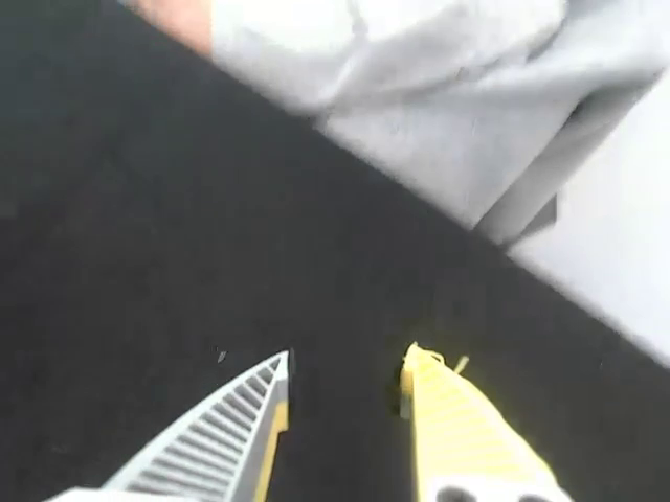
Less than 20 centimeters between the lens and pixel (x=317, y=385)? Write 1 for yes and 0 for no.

0

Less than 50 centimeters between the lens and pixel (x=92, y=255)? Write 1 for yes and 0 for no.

1

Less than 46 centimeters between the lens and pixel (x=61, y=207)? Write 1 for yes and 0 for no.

1

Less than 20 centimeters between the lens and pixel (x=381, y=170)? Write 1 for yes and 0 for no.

0

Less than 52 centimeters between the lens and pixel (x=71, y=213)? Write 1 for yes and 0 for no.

1

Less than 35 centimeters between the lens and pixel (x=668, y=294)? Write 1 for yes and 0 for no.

0

